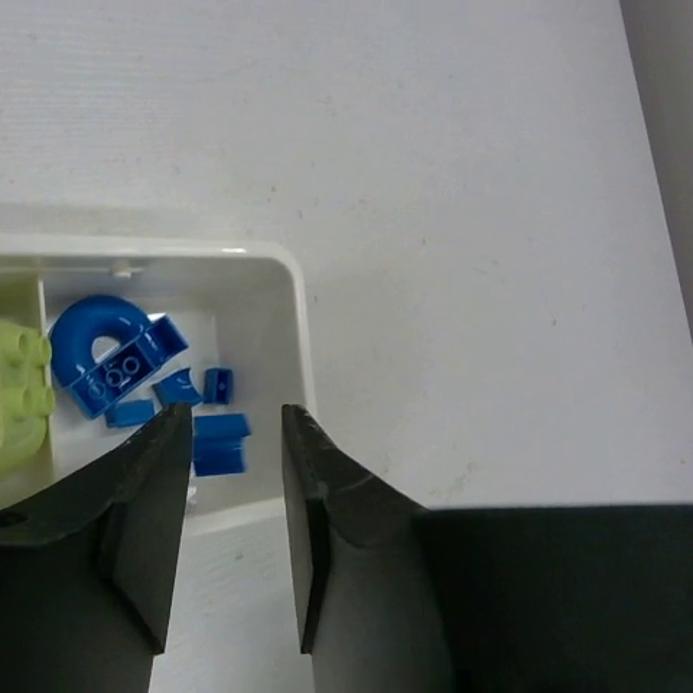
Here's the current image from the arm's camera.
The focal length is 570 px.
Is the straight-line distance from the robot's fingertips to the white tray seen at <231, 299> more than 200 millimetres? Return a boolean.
False
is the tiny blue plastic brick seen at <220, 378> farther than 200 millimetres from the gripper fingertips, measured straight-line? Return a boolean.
False
